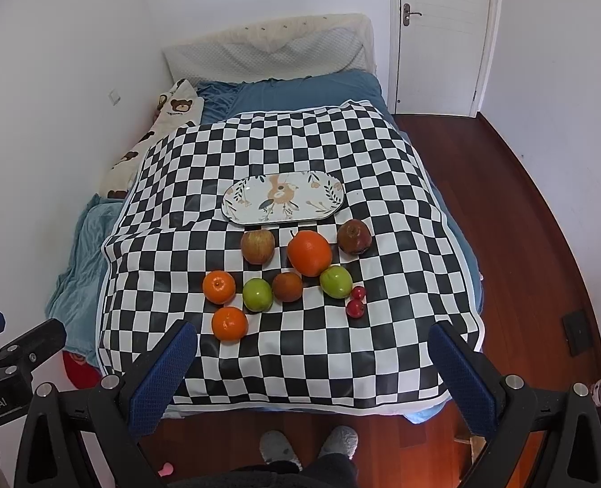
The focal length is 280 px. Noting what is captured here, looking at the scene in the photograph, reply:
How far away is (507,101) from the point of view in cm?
153.4

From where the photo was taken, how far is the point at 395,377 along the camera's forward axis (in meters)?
0.404

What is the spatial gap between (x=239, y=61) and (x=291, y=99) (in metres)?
0.615

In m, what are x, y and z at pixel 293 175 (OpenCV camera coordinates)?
(-0.017, -0.167, 0.670)

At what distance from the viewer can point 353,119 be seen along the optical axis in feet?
2.362

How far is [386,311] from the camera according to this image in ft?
1.500

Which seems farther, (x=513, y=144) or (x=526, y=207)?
(x=513, y=144)

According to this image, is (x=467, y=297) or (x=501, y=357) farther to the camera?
(x=501, y=357)

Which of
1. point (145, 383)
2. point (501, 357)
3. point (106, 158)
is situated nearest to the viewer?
point (145, 383)

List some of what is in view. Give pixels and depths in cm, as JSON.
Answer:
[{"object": "loose fruits", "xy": [288, 278], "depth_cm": 48.9}, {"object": "empty oval floral ceramic plate", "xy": [282, 198], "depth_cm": 63.9}, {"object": "black-and-white checkered cloth", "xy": [359, 360], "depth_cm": 42.0}]

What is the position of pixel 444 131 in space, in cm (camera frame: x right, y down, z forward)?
(120.6, -94.8, 197.6)

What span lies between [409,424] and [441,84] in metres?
2.438

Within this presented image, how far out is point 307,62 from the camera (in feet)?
5.577

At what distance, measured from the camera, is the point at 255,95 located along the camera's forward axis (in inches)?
64.86

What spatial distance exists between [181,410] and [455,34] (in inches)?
103.89

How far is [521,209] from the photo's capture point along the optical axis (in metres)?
1.422

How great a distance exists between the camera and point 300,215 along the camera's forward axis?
1.957ft

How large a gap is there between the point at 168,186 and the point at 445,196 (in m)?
1.563
